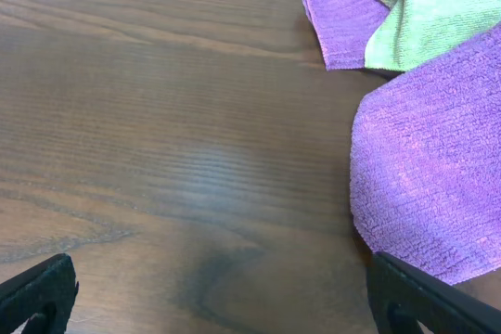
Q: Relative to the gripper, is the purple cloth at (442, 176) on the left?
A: no
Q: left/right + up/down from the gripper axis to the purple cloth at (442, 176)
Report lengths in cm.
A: right by 16.0 centimetres, then down by 2.4 centimetres
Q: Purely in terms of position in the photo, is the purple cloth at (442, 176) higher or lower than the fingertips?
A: higher
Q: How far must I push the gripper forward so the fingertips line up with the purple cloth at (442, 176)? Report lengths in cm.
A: 12.0 centimetres
